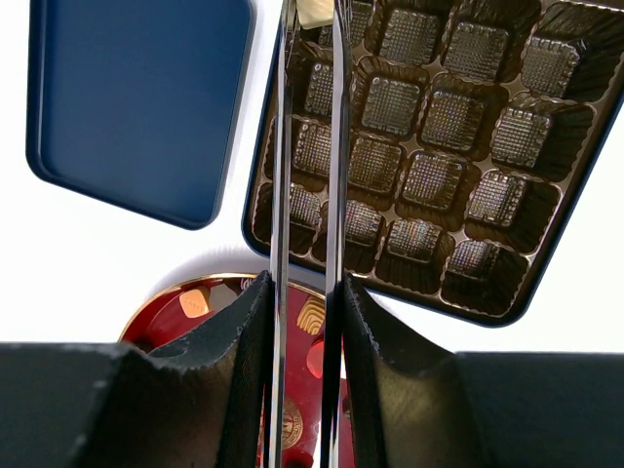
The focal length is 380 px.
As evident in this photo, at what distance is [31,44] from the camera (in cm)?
31.3

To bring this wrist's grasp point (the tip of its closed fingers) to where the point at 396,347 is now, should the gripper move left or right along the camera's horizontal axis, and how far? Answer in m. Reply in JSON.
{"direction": "right", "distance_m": 0.020}

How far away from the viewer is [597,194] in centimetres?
24.7

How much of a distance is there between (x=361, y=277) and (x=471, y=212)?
9.2 centimetres

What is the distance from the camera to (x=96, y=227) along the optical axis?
34.8cm

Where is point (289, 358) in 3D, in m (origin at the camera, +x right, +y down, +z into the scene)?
(-0.021, 0.107, 0.328)

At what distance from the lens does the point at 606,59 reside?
19.8cm

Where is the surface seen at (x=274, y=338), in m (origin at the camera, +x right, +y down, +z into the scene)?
(-0.012, 0.033, 0.120)

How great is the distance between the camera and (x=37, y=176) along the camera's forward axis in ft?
1.115

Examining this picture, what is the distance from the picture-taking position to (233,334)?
0.281 ft

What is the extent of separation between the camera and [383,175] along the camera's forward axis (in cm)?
27.0

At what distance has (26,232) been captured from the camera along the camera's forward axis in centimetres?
37.0

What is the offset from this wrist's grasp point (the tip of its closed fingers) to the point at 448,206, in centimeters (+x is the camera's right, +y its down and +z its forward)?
(9.5, -3.7, 11.1)

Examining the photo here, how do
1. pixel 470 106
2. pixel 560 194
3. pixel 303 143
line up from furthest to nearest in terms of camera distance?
pixel 303 143 > pixel 470 106 > pixel 560 194

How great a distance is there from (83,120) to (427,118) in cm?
28.3

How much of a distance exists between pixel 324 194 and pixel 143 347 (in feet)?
0.776

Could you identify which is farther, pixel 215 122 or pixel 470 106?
pixel 215 122

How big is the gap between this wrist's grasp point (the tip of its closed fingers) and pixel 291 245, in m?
0.112

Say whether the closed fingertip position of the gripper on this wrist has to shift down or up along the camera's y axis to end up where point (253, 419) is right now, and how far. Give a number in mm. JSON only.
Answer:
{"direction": "down", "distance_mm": 23}

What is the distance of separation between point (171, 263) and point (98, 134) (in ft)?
0.414

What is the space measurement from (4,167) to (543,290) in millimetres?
475

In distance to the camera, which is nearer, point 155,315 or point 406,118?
point 406,118

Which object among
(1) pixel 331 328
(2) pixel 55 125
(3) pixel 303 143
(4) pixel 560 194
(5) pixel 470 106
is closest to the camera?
(1) pixel 331 328

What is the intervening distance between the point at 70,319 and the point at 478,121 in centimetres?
41.1

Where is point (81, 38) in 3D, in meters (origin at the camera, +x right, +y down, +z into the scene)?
(-0.188, -0.158, 0.306)

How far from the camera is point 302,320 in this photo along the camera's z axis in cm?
28.9
